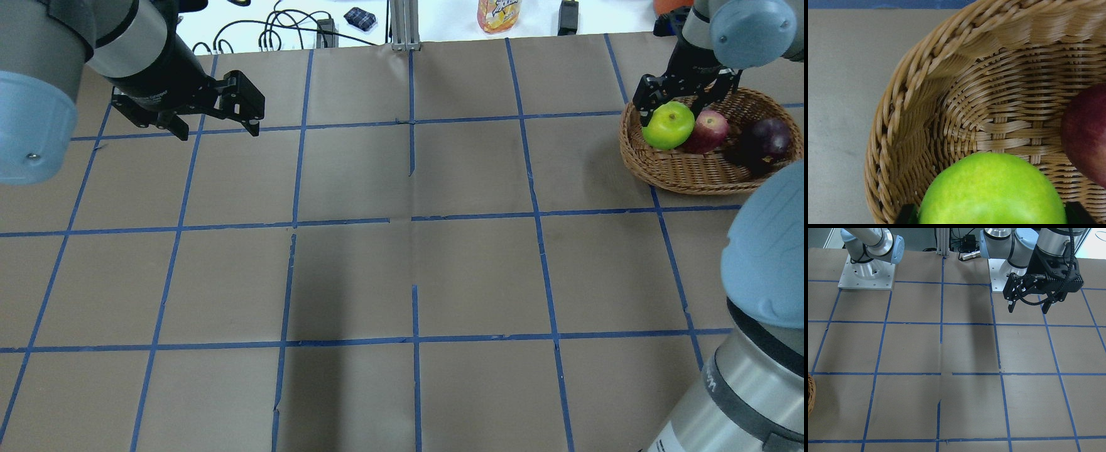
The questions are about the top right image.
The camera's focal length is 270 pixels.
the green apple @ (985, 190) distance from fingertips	4 centimeters
